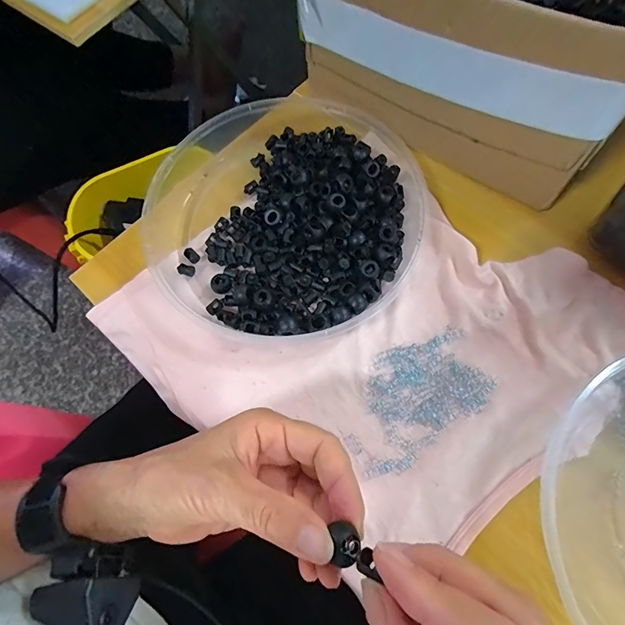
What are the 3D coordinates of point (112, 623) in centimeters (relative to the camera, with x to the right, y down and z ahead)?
(-10.9, 17.0, 21.2)

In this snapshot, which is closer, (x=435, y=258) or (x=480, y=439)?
(x=480, y=439)

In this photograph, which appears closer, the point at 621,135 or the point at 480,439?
the point at 480,439

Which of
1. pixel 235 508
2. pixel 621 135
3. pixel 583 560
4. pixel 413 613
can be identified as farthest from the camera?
pixel 621 135

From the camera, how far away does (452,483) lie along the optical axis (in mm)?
274

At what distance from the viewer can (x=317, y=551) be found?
16.8 centimetres

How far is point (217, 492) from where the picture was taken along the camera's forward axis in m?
0.187

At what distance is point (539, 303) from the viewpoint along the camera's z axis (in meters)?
0.313

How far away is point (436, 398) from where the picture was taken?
0.295 meters

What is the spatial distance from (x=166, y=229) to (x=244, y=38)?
0.987 m

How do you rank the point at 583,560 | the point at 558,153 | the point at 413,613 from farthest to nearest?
the point at 558,153 → the point at 583,560 → the point at 413,613

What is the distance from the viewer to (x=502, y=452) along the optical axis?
279mm

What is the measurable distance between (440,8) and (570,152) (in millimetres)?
138

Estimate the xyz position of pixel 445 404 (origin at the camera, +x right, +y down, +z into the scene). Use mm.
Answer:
(100, 69, 293)

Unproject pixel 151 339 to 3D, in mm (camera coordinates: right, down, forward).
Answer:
(-135, 23, 326)

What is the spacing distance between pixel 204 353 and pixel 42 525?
146 mm

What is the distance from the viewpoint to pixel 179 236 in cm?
36.5

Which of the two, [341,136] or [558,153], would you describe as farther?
[341,136]

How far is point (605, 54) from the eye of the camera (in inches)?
8.81

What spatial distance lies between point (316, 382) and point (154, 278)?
0.172 metres

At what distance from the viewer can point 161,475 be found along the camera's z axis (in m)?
0.201

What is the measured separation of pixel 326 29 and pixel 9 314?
950 millimetres

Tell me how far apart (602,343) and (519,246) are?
0.099m
